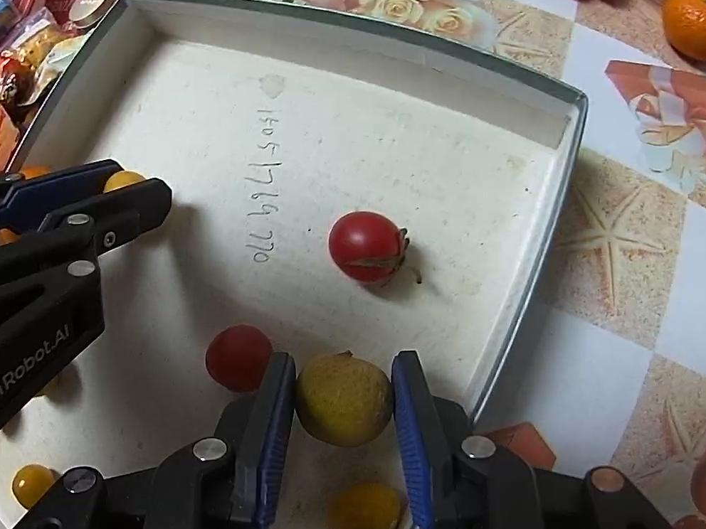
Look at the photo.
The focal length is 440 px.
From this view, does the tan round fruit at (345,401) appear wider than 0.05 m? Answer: no
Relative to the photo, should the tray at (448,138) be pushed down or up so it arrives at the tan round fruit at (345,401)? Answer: down
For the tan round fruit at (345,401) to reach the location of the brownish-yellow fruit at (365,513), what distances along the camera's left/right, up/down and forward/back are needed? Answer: right by 0.006 m, down by 0.039 m and forward by 0.006 m
